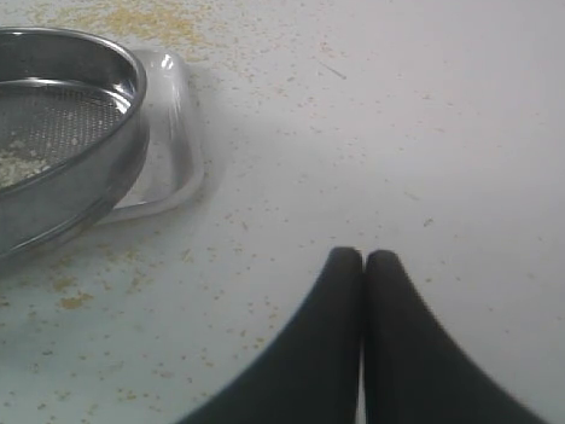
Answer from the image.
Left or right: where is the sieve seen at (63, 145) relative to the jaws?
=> left
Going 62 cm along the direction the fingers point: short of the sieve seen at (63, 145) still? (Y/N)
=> N
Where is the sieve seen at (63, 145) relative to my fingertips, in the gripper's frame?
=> left: 19.0 cm; down: 7.1 cm; forward: 25.9 cm
